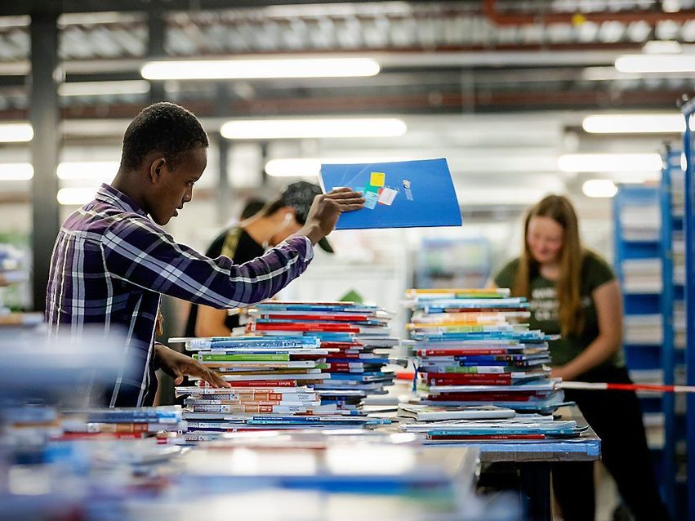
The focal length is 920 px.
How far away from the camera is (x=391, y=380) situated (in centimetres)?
315

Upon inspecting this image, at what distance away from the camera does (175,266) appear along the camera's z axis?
2.27 m

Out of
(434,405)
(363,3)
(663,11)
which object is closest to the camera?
(434,405)

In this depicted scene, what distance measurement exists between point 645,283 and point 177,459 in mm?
6040

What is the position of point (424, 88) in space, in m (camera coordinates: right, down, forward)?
(1.19, -2.67, 14.30)

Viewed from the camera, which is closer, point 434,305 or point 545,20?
point 434,305

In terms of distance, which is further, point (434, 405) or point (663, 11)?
point (663, 11)

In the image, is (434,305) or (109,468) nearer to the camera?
(109,468)

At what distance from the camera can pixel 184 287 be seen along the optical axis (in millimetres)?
2294

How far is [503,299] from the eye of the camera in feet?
10.7

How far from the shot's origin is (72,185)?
57.7 feet

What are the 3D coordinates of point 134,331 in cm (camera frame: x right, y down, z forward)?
(-56, 19, 241)

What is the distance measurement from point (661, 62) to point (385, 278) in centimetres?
417

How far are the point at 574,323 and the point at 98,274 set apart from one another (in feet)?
9.35

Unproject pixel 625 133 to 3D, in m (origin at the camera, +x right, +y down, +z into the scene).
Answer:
(4.64, -2.12, 15.44)

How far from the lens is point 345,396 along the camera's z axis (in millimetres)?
2877

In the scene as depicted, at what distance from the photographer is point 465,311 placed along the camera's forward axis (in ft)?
10.6

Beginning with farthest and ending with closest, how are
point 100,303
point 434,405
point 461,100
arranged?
point 461,100 > point 434,405 > point 100,303

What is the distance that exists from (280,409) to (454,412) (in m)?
0.51

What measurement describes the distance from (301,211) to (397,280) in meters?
6.00

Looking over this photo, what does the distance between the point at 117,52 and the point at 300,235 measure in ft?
34.4

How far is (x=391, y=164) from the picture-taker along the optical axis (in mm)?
2944

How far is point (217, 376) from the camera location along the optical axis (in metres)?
2.77
